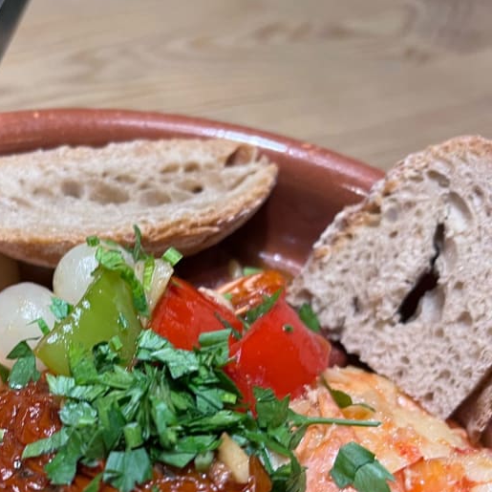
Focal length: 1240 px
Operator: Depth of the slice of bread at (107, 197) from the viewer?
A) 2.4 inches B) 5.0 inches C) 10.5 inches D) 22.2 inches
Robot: C
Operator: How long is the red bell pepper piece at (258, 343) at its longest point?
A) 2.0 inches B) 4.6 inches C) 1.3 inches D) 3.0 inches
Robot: C
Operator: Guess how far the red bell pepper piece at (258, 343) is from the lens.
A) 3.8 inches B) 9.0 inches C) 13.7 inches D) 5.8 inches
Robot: B
